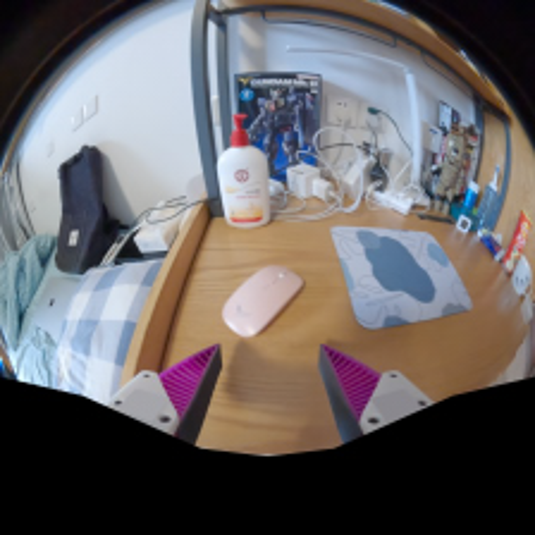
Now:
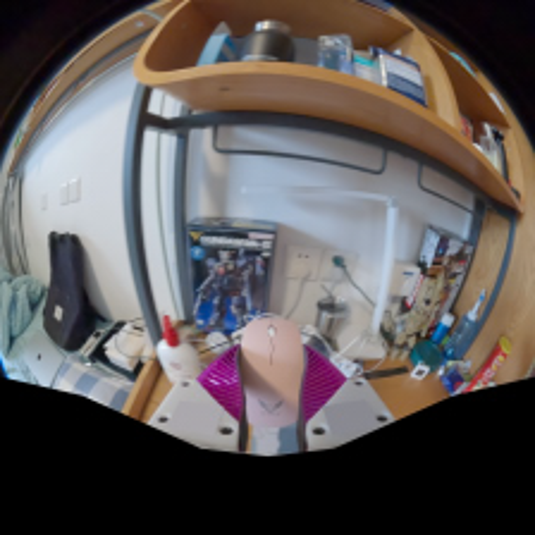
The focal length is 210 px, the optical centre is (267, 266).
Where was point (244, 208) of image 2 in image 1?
[284, 67]
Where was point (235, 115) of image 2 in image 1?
[279, 5]
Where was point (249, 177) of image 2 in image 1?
[285, 47]
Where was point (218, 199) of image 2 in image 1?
[258, 62]
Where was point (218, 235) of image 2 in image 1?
[267, 77]
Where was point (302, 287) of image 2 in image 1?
[344, 134]
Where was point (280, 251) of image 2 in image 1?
[321, 100]
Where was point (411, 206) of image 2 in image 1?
[423, 84]
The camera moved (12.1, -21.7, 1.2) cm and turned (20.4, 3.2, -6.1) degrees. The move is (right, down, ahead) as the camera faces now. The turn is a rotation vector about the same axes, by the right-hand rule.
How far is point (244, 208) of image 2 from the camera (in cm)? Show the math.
In image 1: (284, 67)
Lens distortion: too large to triangulate
Estimated depth ≈ 48.6 cm
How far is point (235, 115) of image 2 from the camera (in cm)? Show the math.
In image 1: (279, 5)
Lens distortion: too large to triangulate
Estimated depth ≈ 27.4 cm
